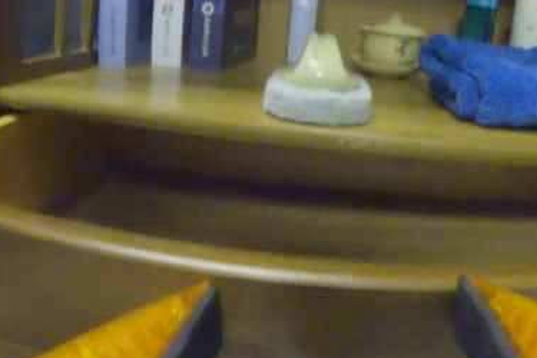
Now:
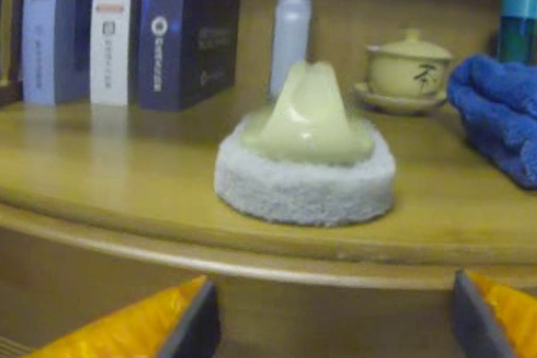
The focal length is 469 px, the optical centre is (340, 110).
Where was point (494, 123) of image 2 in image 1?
[444, 79]
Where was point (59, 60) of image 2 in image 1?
[129, 33]
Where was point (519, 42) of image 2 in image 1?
[478, 25]
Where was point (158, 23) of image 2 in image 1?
[206, 6]
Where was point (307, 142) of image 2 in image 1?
[320, 78]
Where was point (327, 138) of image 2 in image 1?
[332, 75]
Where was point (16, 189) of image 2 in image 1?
[136, 108]
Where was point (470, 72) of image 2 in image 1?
[434, 45]
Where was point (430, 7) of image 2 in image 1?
out of view
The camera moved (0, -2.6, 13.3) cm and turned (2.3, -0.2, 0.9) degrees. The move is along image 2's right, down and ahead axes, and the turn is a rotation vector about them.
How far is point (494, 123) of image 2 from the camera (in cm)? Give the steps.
In image 1: (444, 79)
Lens distortion: too large to triangulate
Depth ≈ 25.9 cm
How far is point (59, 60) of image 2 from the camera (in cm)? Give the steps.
In image 1: (129, 33)
Lens distortion: too large to triangulate
Depth ≈ 31.8 cm
